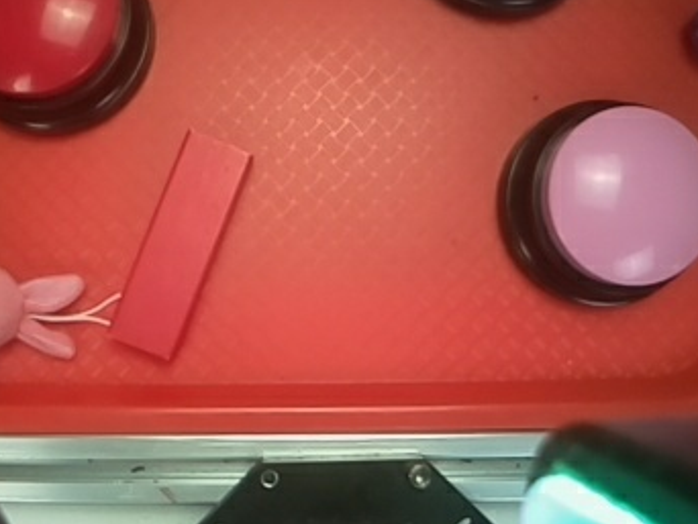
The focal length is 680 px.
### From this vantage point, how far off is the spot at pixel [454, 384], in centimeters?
28.7 centimeters

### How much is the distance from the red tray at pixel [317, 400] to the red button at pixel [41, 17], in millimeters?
185 millimeters

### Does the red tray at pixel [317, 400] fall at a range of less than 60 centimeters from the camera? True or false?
true

